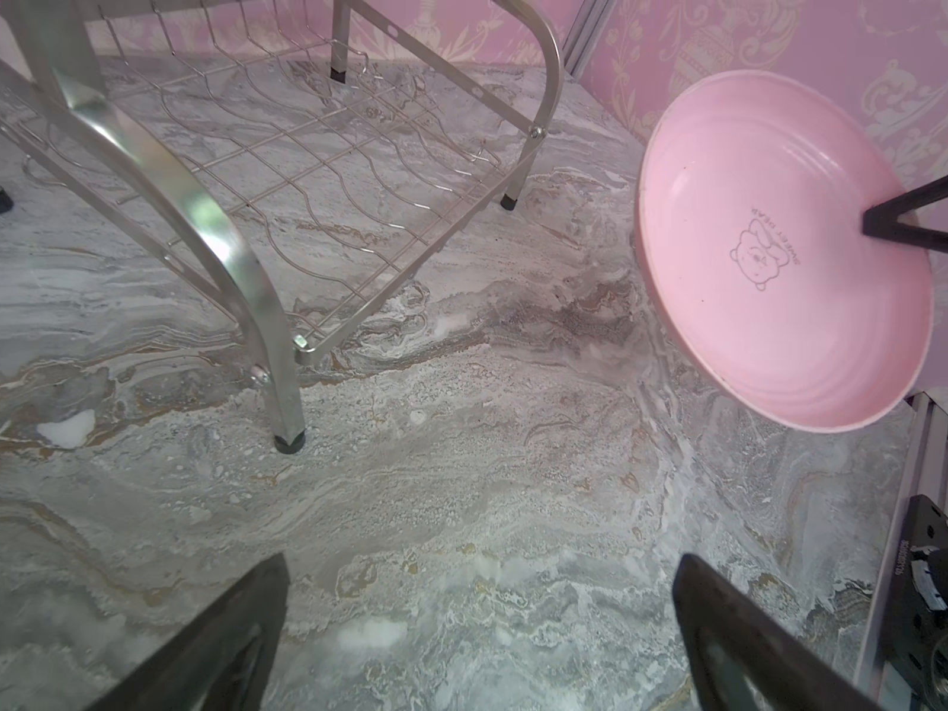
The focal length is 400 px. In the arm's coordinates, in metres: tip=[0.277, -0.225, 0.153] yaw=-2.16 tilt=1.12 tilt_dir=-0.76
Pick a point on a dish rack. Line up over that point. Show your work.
Dish rack: pixel (221, 149)
Going straight down, the gripper lands at: (380, 622)
Error right in the image ≈ -0.175 m
Error up in the image ≈ 0.307 m
Image right, in the arm's axes = (cos(yaw), sin(yaw)) = (cos(-2.16), sin(-2.16)) = (-0.556, -0.831)
Image up, in the arm's axes = (-sin(yaw), cos(yaw)) = (0.831, -0.556)
Move = error right × image right + error up × image up = -0.175 × (-0.556, -0.831) + 0.307 × (0.831, -0.556) = (0.352, -0.025) m
New position = tip + move = (0.277, -0.225) + (0.352, -0.025) = (0.629, -0.250) m
Distance to move = √(0.352² + (-0.025)²) = 0.353 m
Lined up before the move (within 0.02 m)? 0.353 ≥ 0.02, so no
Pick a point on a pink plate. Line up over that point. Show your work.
Pink plate: pixel (794, 304)
Going straight down, the gripper lands at: (380, 622)
Error right in the image ≈ 0.209 m
Error up in the image ≈ 0.148 m
Image right, in the arm's axes = (cos(yaw), sin(yaw)) = (cos(-2.16), sin(-2.16)) = (-0.556, -0.831)
Image up, in the arm's axes = (-sin(yaw), cos(yaw)) = (0.831, -0.556)
Move = error right × image right + error up × image up = 0.209 × (-0.556, -0.831) + 0.148 × (0.831, -0.556) = (0.007, -0.256) m
New position = tip + move = (0.277, -0.225) + (0.007, -0.256) = (0.284, -0.481) m
Distance to move = √(0.007² + (-0.256)²) = 0.256 m
Lined up before the move (within 0.02 m)? 0.256 ≥ 0.02, so no
